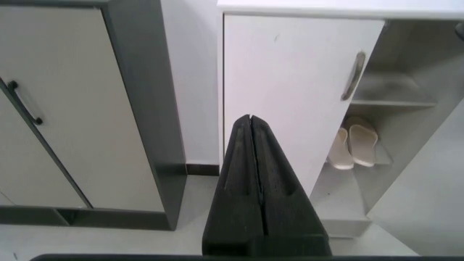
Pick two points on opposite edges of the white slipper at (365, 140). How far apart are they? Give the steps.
True size ~ 9.3 cm
Edge pixels: (348, 143), (378, 139)
Apparent size = sqrt((378 - 348)**2 + (143 - 139)**2) = 30 px
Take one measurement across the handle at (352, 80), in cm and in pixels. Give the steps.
True size ~ 8.7 cm
Edge pixels: (346, 99), (363, 52)
Apparent size = sqrt((363 - 346)**2 + (99 - 52)**2) = 50 px
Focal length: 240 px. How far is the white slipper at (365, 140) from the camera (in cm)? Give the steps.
Distance = focal length * true size / apparent size = 240 * 9.3 / 30 = 74.4 cm
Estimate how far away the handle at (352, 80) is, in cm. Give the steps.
Distance = focal length * true size / apparent size = 240 * 8.7 / 50 = 41.8 cm
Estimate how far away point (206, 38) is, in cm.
66.6
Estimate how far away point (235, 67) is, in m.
0.405
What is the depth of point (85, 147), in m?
0.579
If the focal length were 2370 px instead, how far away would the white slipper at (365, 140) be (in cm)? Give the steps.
Distance = focal length * true size / apparent size = 2370 * 9.3 / 30 = 734.7 cm
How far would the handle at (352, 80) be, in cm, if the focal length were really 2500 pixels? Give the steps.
Distance = focal length * true size / apparent size = 2500 * 8.7 / 50 = 435.0 cm
